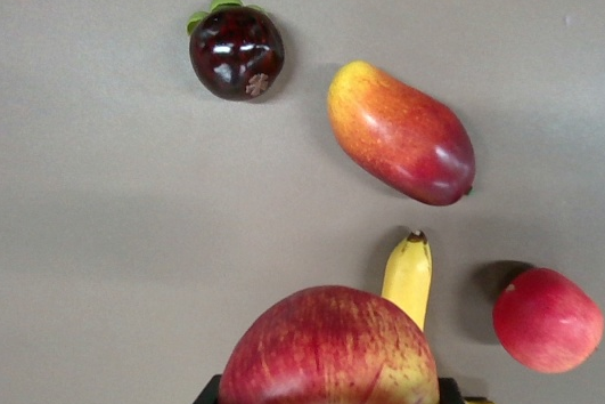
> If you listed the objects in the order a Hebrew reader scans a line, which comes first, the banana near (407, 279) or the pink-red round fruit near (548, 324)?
The pink-red round fruit
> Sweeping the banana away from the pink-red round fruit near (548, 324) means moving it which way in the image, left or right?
Left
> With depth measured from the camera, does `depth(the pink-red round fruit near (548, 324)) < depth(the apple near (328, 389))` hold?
No
